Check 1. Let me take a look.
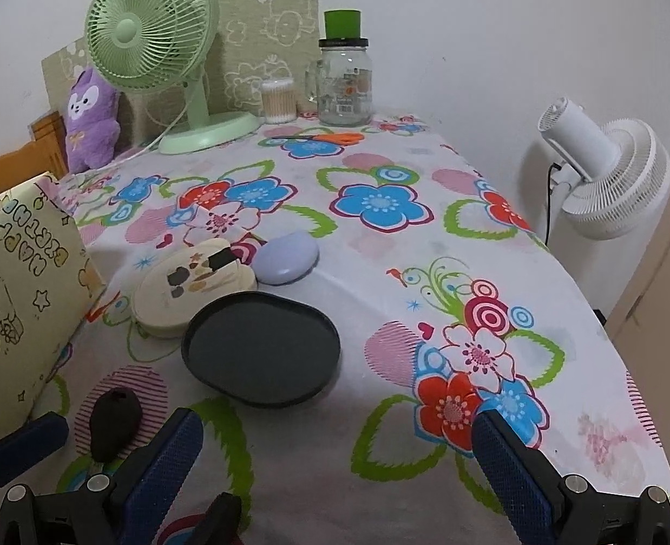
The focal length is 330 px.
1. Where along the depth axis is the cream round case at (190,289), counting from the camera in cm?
~18.1 cm
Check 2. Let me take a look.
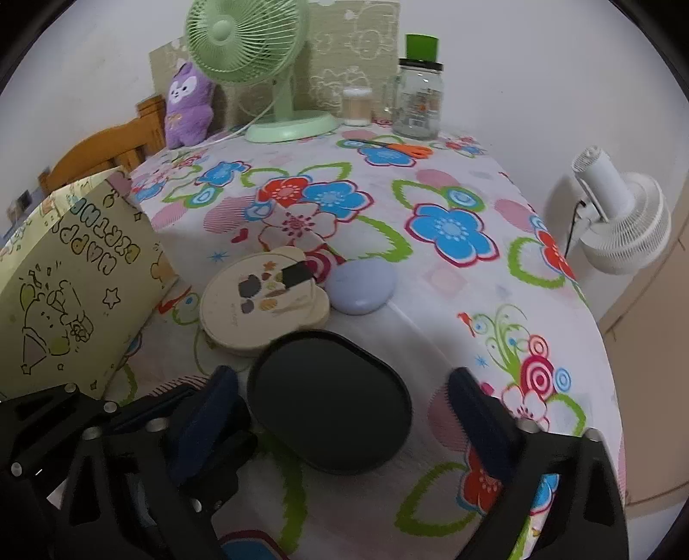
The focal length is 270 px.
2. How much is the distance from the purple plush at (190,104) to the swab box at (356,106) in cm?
~34.4 cm
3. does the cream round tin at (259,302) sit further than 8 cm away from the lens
yes
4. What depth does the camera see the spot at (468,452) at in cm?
~9.9 cm
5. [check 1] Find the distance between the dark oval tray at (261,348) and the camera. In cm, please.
~13.8 cm
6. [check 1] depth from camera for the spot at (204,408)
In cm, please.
~13.0 cm
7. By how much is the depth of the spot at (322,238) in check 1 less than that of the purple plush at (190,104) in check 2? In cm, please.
14.2 cm
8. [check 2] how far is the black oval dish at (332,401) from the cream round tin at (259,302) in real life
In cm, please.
~7.4 cm
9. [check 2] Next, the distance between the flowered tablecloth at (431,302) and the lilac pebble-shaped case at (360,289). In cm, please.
~4.5 cm
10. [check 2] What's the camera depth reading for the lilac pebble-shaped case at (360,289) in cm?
~15.3 cm
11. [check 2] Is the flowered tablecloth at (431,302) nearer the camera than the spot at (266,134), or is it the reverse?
the flowered tablecloth at (431,302)
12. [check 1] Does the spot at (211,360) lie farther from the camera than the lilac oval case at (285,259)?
no
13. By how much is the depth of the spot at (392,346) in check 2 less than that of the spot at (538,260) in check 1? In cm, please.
7.0 cm
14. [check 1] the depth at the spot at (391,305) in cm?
~17.6 cm
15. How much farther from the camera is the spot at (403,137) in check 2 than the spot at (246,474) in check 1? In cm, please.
26.5 cm
